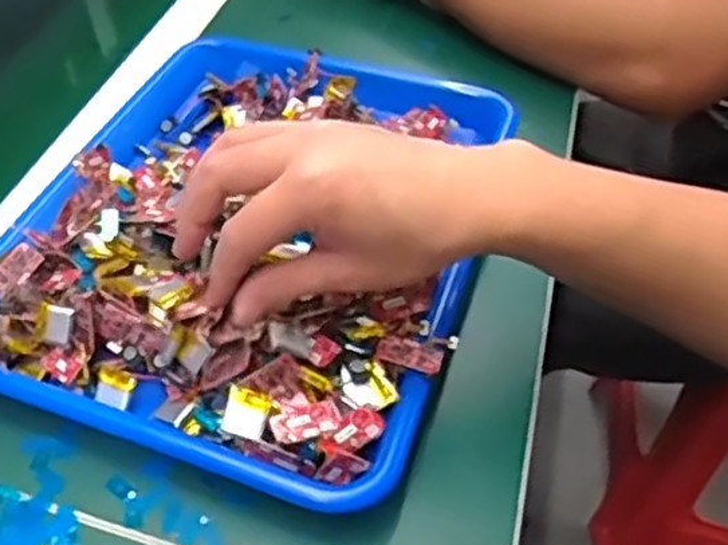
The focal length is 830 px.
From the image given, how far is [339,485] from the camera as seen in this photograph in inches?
14.31

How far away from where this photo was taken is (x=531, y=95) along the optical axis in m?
0.634

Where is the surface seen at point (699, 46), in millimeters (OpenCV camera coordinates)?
(211, -146, 558)

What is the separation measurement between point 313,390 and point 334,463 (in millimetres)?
36

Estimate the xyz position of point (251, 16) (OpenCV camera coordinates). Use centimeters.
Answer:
(-10.6, -23.7, 74.9)

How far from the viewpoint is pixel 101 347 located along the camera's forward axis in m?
0.409

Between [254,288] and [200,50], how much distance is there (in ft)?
0.970

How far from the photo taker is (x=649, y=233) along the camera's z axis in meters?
0.381

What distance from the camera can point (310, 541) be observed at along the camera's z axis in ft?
1.206

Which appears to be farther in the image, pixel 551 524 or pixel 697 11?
pixel 551 524

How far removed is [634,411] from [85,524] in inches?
34.31

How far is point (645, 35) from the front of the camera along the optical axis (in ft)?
1.850

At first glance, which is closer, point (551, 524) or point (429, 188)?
point (429, 188)

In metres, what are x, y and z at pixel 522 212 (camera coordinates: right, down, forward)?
(0.065, -0.026, 0.361)

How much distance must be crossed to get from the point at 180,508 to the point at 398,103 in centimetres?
32.1

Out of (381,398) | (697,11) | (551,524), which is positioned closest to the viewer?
(381,398)

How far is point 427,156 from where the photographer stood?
36.4cm

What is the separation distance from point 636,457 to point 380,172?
2.885 ft

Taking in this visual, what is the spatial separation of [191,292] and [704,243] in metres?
0.236

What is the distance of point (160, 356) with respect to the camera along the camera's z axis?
0.405 meters

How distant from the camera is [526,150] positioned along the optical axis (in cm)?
38.4

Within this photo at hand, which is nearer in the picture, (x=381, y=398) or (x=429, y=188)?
(x=429, y=188)

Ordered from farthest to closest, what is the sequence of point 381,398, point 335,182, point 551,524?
1. point 551,524
2. point 381,398
3. point 335,182
